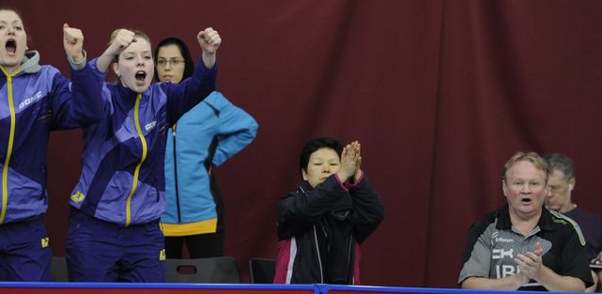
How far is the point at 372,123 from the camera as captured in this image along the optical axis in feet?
41.1

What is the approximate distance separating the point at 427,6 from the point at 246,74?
4.01 ft

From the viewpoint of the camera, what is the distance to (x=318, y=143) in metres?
9.71

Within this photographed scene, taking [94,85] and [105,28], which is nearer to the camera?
[94,85]

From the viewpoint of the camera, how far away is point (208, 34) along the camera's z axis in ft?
28.1

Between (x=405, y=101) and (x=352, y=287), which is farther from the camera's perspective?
(x=405, y=101)

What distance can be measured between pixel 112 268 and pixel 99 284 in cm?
217

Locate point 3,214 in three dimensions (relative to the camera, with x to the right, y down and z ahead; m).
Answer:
(-1.21, 0.27, 7.97)

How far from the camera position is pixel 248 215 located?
494 inches

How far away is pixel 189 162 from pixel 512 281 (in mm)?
2779

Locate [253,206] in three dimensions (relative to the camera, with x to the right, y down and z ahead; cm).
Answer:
(-31, 38, 1254)

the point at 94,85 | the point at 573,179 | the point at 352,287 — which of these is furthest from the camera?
the point at 573,179

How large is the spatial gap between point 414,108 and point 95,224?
14.4ft

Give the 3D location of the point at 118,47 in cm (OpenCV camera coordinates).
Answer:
(-76, -42, 823)

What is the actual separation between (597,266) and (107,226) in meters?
2.66

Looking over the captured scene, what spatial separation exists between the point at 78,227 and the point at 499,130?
467cm

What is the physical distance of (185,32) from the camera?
40.7ft

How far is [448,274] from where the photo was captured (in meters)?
12.5

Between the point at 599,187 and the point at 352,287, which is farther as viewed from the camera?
the point at 599,187

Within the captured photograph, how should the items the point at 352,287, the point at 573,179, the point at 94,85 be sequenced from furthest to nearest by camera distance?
the point at 573,179 > the point at 94,85 > the point at 352,287

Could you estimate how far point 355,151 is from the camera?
8.78 metres

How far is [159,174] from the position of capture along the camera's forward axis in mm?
8827

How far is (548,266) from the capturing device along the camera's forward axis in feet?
28.7
